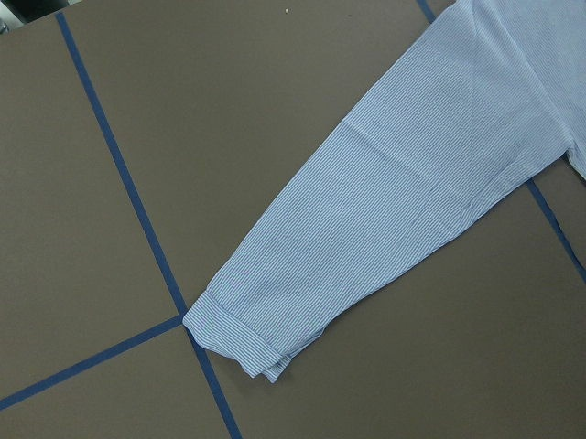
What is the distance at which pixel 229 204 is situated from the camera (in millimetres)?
468

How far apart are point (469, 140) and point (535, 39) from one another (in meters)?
0.152

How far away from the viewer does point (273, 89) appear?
49.2 cm

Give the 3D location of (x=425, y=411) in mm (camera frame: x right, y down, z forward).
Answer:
(133, 191, 429)

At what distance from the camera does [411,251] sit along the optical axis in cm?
45.7

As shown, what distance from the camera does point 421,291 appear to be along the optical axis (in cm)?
45.0

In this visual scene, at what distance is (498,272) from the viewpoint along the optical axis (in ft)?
1.488

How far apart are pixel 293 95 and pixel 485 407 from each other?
0.391 m

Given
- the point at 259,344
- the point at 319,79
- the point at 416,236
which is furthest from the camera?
the point at 319,79

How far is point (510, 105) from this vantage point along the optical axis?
0.485 m

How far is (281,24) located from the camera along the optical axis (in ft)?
1.662

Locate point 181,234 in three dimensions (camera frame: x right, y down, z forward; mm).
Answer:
(-121, 14, 463)

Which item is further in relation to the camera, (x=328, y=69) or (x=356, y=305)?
(x=328, y=69)

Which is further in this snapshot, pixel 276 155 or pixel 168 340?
pixel 276 155

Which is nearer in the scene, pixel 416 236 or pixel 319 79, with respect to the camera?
pixel 416 236

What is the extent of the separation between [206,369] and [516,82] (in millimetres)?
470

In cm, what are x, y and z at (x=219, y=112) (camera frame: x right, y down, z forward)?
(-8.5, -12.6, 48.7)

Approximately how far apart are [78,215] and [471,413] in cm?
46.3

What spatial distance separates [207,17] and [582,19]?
44.8cm

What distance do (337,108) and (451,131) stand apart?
0.132 meters

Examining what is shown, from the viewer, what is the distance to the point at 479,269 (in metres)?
0.454

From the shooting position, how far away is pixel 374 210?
0.464 meters

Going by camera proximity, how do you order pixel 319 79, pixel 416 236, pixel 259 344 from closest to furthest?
1. pixel 259 344
2. pixel 416 236
3. pixel 319 79
